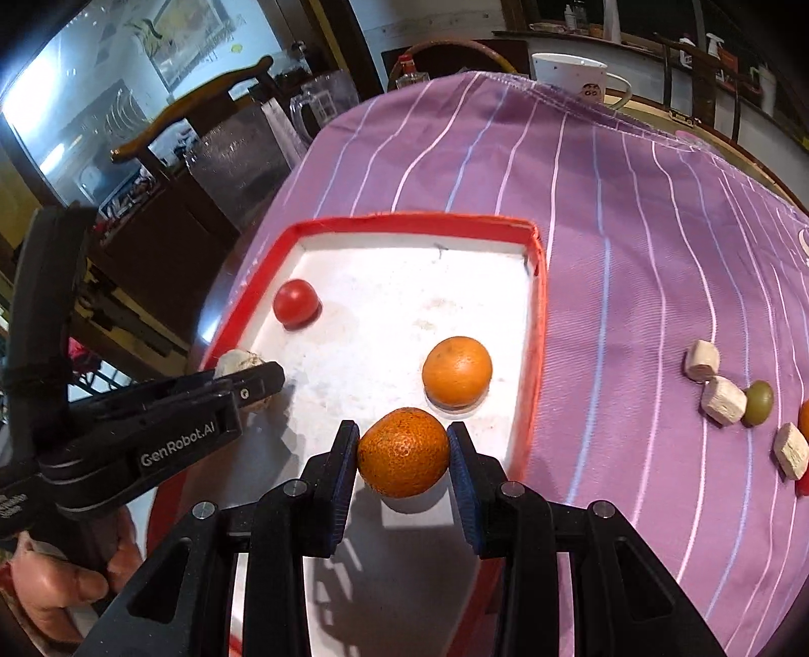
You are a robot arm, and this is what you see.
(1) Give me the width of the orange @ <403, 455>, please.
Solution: 35 millimeters or so.
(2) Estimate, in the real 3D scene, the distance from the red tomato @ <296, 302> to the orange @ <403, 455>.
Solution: It's about 135 millimeters.
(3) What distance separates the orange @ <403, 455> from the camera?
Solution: Its depth is about 105 millimeters.
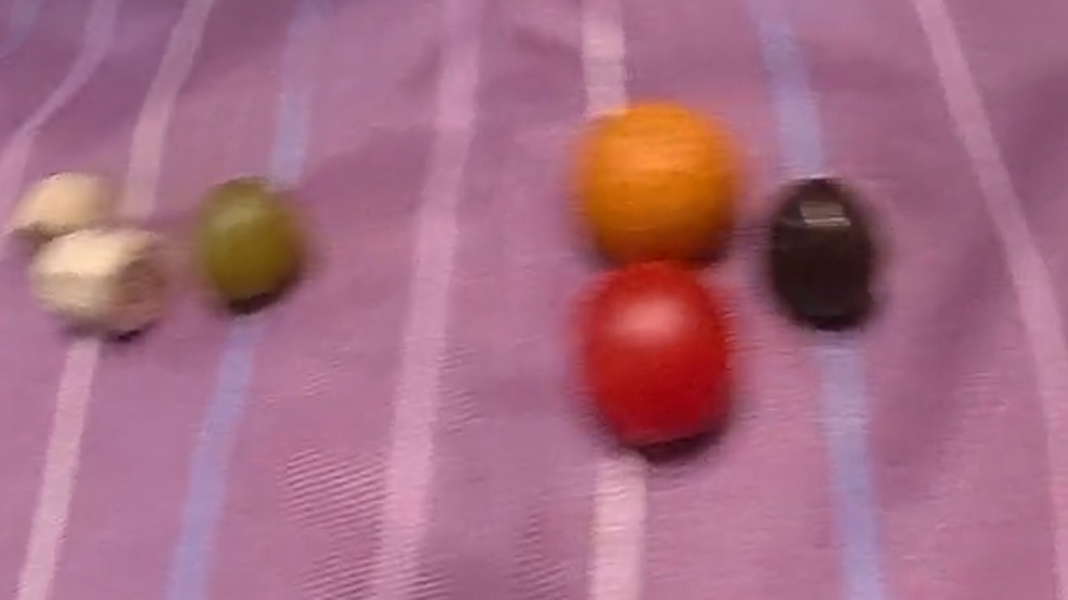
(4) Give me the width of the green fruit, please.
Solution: 24 millimeters or so.
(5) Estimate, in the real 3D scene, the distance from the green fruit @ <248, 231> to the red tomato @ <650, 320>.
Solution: It's about 93 millimeters.
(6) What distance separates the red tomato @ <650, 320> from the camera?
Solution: Its depth is about 170 millimeters.
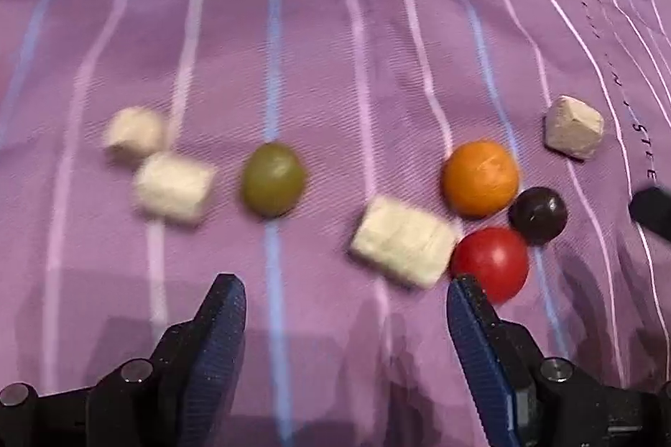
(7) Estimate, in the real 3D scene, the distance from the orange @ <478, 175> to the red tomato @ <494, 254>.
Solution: It's about 35 millimeters.
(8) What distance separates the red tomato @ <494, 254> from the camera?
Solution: Its depth is about 163 millimeters.
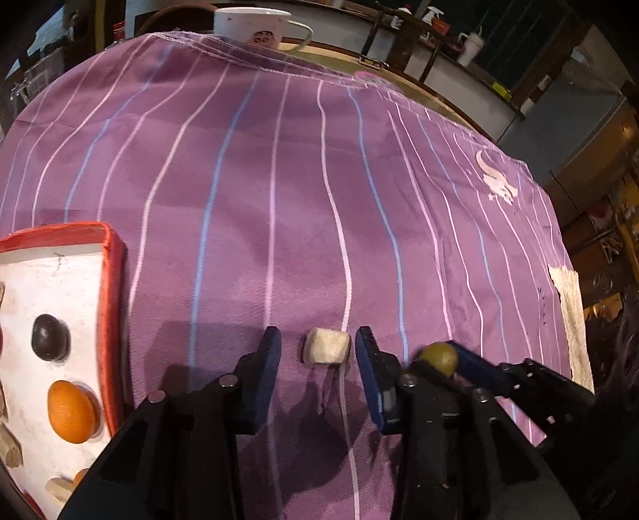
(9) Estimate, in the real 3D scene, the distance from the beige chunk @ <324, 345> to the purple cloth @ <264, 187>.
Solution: It's about 116 millimeters.
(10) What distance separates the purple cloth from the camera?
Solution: Its depth is about 166 millimeters.
